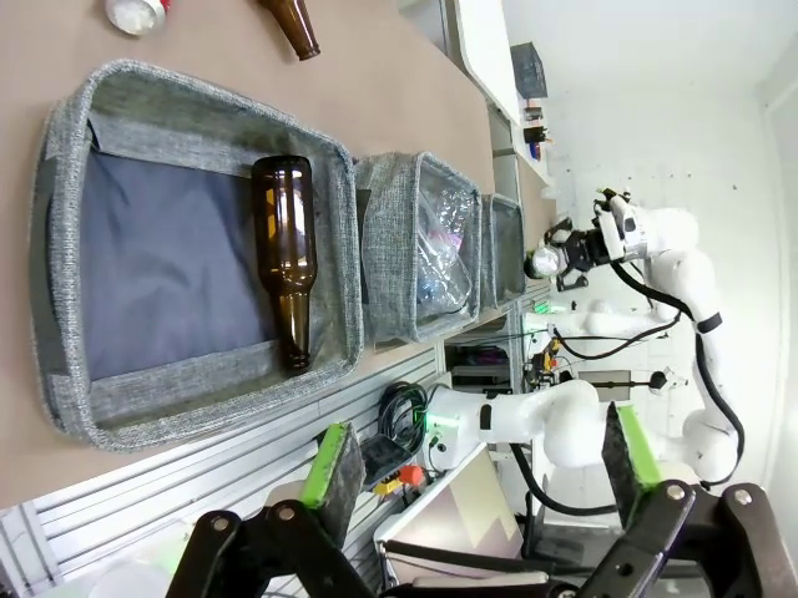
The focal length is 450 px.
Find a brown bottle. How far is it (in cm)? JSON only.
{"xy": [281, 177], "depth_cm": 37.2}
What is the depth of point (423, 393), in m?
0.975
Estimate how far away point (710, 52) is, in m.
2.186
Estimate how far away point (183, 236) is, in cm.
33.1
